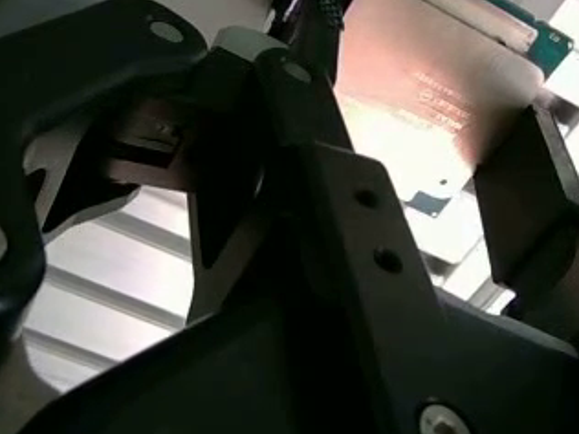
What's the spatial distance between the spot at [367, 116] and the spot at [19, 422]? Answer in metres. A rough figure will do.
Estimated: 0.10 m.
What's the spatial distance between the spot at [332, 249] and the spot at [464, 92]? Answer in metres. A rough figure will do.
Estimated: 0.08 m.
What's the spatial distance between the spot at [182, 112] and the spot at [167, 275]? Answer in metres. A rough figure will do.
Estimated: 0.20 m.
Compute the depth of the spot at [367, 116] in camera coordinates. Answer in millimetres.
151 mm, roughly.
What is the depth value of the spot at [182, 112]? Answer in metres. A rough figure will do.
It's 0.11 m away.
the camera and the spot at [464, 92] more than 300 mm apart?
no
